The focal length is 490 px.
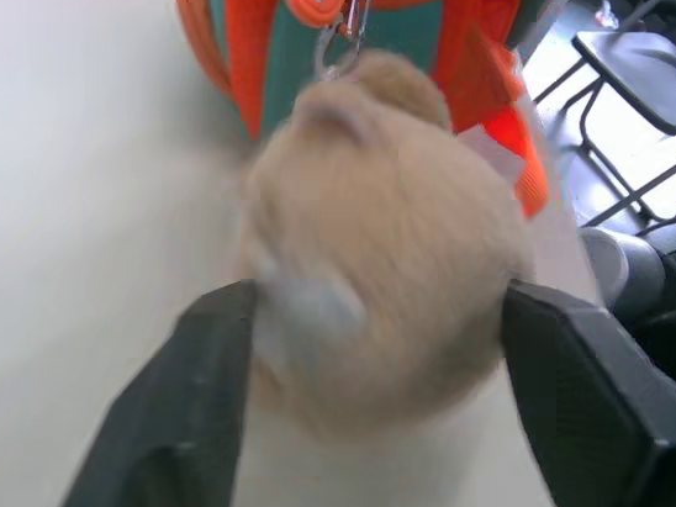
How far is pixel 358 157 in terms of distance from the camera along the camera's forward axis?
0.097 metres

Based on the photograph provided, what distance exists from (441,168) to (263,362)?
0.054 meters

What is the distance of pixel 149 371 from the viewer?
0.226ft

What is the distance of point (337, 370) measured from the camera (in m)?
0.091

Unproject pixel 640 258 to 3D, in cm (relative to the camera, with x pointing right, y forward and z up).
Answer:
(24.6, 40.2, -0.4)

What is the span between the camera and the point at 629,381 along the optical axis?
2.58 inches

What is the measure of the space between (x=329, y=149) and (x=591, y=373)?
0.200 feet

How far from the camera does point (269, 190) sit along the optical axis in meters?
0.098

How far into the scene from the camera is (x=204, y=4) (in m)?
0.160

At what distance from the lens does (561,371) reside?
0.247 ft

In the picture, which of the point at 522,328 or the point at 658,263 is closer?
the point at 522,328

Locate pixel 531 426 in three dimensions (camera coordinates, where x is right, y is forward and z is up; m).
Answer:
(0.033, 0.083, -0.030)

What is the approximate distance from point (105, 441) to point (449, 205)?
69mm

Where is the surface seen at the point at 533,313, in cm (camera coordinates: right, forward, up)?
(3.4, 8.6, -1.1)

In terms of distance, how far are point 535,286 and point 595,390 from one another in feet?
0.103

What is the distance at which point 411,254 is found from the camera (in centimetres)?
8.8

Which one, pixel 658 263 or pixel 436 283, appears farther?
pixel 658 263

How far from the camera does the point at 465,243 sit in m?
0.091

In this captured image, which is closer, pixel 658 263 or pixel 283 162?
pixel 283 162
